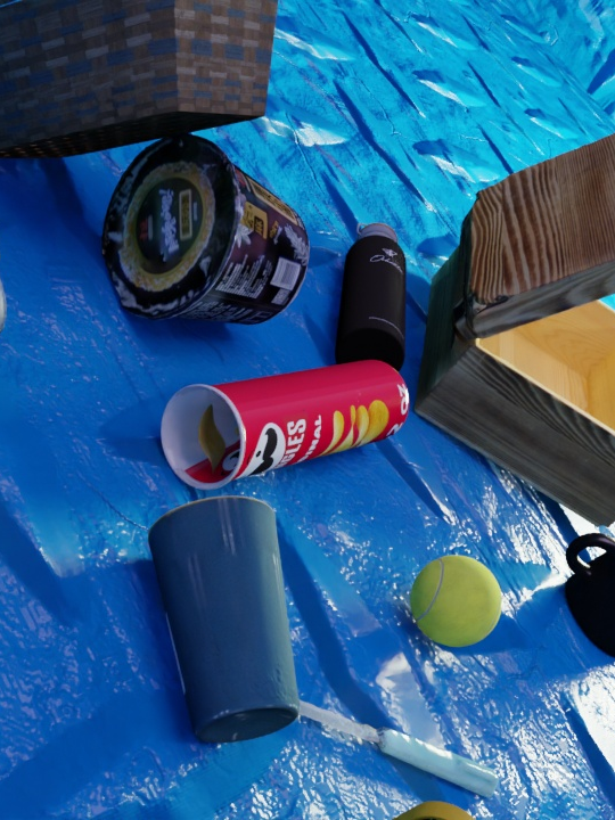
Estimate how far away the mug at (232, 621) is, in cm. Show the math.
Edges: (205, 498), (257, 737)
Real size across the view ≈ 13.9 cm
Apparent size = √((257 − 205)² + (737 − 498)²) = 245 px
Focal length ≈ 1050 px
Depth = focal length × real size / apparent size = 1050 × 13.9 / 245 = 59.6 cm
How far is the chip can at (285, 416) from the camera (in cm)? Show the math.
Edges: (161, 443), (410, 407)
Real size across the view ≈ 18.4 cm
Apparent size = √((410 − 161)² + (443 − 407)²) = 252 px
Depth = focal length × real size / apparent size = 1050 × 18.4 / 252 = 76.7 cm
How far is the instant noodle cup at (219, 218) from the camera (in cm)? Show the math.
Edges: (102, 231), (307, 232)
Real size across the view ≈ 15.6 cm
Apparent size = √((307 − 102)² + (232 − 231)²) = 205 px
Depth = focal length × real size / apparent size = 1050 × 15.6 / 205 = 79.9 cm
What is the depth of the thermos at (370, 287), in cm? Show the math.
Edges: (382, 223), (368, 359)
Real size across the view ≈ 13.0 cm
Apparent size = √((382 − 368)² + (359 − 223)²) = 137 px
Depth = focal length × real size / apparent size = 1050 × 13.0 / 137 = 99.6 cm
